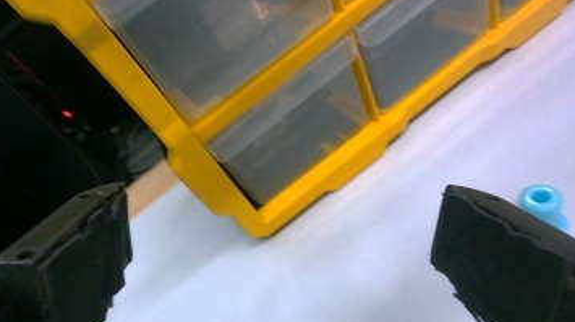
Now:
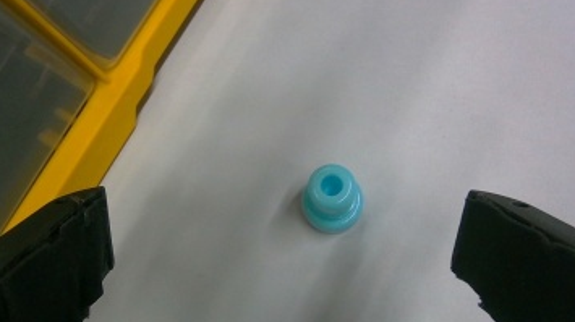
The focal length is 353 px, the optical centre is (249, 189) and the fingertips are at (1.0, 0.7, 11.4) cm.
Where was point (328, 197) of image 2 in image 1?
[535, 204]
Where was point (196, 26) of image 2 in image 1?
[447, 102]
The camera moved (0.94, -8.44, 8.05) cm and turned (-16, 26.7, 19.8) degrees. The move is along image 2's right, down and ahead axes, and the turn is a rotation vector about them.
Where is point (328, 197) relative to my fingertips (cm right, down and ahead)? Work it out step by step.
Match in image 1: (535, 204)
Lens distortion: small
Corrected for the turn = (535, 204) rotated by (16, -26.7, -19.8) degrees = (311, 53)
Disparity in y = 53 - 197 = -144 px
Pixels from centre = 53 - 189 = -136 px
Depth = (focal length * move down - pixels from centre * move ahead) / disparity = (353 * (-8.44) - (-136) * 8.05) / (-144) = (-2979.32 - (-1094.8)) / (-144) = -1884.52 / (-144) = 13.1 cm
Right of the camera = (x - centre x) * depth / focal length = (328 - 249) * 13.1 / 353 = 2.9 cm
Down from the camera = (y - centre y) * depth / focal length = (197 - 189) * 13.1 / 353 = 0.3 cm
From the fingertips = (right, down, depth) - fingertips = (2.9, 0.3, 13.1) - (1.0, 0.7, 11.4) = (1.9, -0.4, 1.7) cm
Would the fingertips close on that exact spot? no
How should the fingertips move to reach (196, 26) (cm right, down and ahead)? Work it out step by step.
Match in image 1: (447, 102)
Lens distortion: small
Corrected for the turn = (447, 102) rotated by (16, -26.7, -19.8) degrees = (222, -32)
Disparity in y = -32 - 26 = -58 px
Pixels from centre = -32 - 189 = -221 px
Depth = (focal length * move down - pixels from centre * move ahead) / disparity = (353 * (-8.44) - (-221) * 8.05) / (-58) = (-2979.32 - (-1779.05)) / (-58) = -1200.27 / (-58) = 20.7 cm
Right of the camera = (x - centre x) * depth / focal length = (196 - 249) * 20.7 / 353 = -3.1 cm
Down from the camera = (y - centre y) * depth / focal length = (26 - 189) * 20.7 / 353 = -9.6 cm
From the fingertips = (right, down, depth) - fingertips = (-3.1, -9.6, 20.7) - (1.0, 0.7, 11.4) = (-4.1, -10.3, 9.3) cm
Would the fingertips close on that exact spot? no
